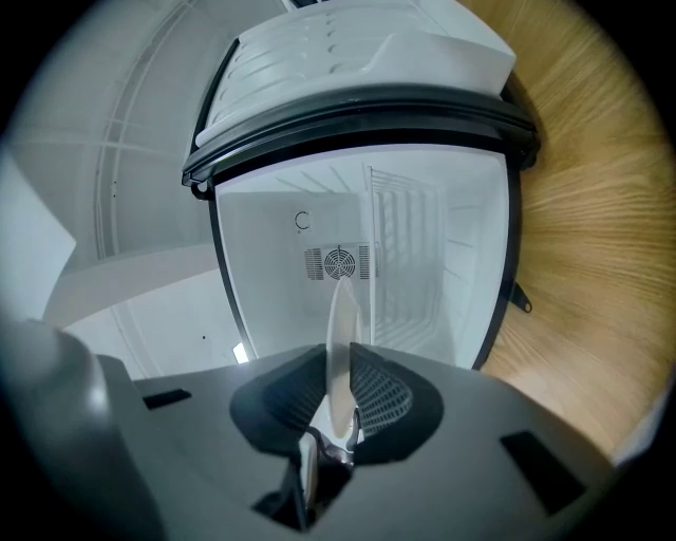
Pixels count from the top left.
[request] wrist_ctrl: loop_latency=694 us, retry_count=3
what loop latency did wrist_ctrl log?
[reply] 694 us
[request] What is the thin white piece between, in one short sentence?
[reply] It is between the two black gripper fingers.
[request] Is the camera more than 10 centimetres away from the fridge near x=423, y=243? (yes/no)
[reply] yes
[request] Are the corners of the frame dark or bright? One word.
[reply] Dark
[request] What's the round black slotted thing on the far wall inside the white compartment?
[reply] A fan grille
